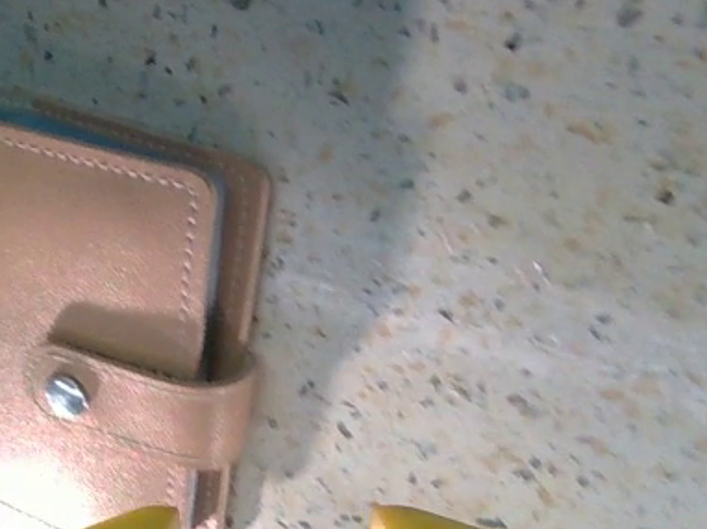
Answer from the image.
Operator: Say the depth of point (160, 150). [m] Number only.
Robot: 0.136
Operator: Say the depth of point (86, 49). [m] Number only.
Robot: 0.142
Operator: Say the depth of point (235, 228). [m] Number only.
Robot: 0.135
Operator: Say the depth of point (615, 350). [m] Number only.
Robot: 0.126
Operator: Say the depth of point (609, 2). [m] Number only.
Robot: 0.109
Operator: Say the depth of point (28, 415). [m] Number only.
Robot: 0.158
